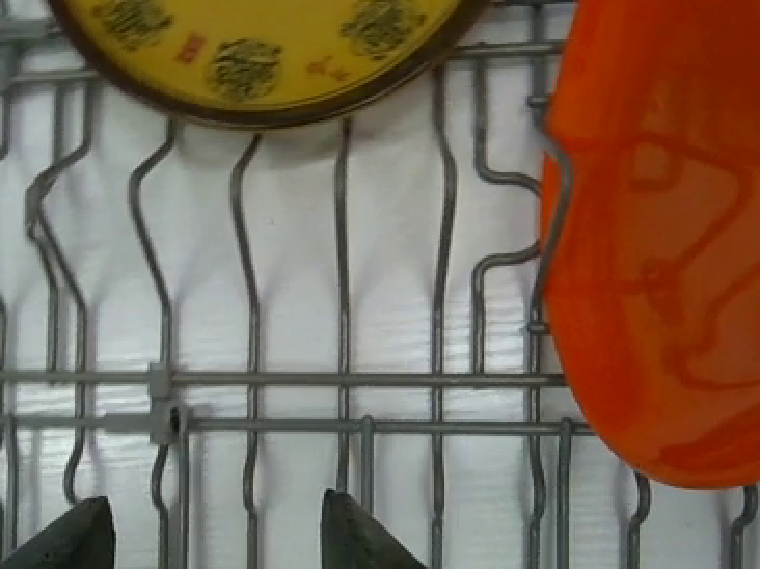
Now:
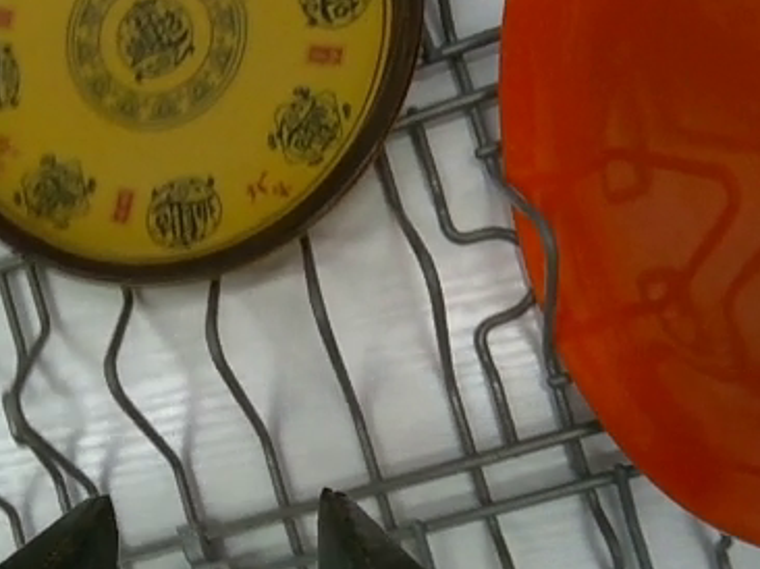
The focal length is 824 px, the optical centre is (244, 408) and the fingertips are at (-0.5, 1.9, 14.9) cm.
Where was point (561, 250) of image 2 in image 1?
[576, 211]
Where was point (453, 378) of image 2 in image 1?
[442, 297]
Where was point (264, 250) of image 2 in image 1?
[308, 120]
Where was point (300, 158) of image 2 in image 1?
[365, 51]
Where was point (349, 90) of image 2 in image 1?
[430, 2]
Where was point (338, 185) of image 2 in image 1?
[392, 81]
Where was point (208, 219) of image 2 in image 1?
[265, 82]
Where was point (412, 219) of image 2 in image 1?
[450, 140]
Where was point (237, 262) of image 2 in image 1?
[280, 125]
